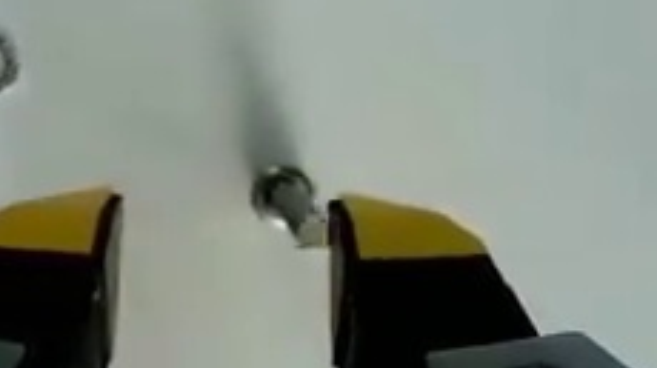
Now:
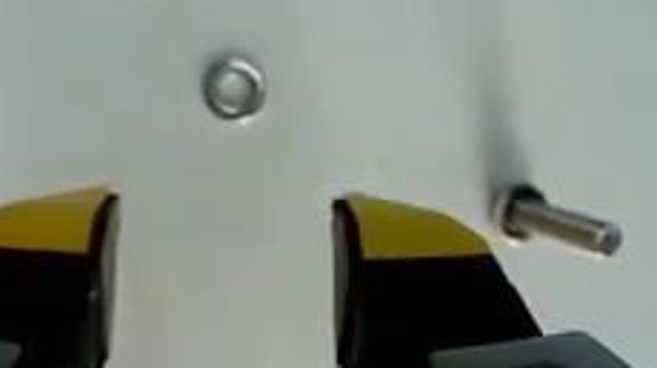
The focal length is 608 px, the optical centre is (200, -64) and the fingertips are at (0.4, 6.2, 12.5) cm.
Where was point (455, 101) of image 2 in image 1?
[200, 76]
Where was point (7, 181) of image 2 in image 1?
out of view
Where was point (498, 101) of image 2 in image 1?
[257, 78]
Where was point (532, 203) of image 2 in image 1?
[290, 186]
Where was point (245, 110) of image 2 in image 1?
[1, 84]
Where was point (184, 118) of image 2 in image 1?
out of view
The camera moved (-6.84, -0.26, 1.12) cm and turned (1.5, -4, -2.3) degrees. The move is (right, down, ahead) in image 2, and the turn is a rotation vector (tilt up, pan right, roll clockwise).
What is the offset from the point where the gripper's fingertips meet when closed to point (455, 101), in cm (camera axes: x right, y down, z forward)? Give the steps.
Match in image 1: (200, 76)
Lens distortion: too large to triangulate
Depth ≈ 17.9 cm
Right of the camera ≈ 8.2 cm
Down from the camera ≈ 5.3 cm
Offset = (right, down, depth) - fingertips = (8.2, 5.3, 17.9) - (0.4, 6.2, 12.5) = (7.8, -0.9, 5.4) cm
Between the fingers? no
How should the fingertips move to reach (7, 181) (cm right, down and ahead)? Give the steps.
Match in image 1: out of view, so can't triangulate
Depth ≈ 17.9 cm
Right of the camera ≈ -6.3 cm
Down from the camera ≈ 8.0 cm
Offset = (right, down, depth) - fingertips = (-6.3, 8.0, 17.9) - (0.4, 6.2, 12.5) = (-6.7, 1.8, 5.4) cm
Between the fingers? no
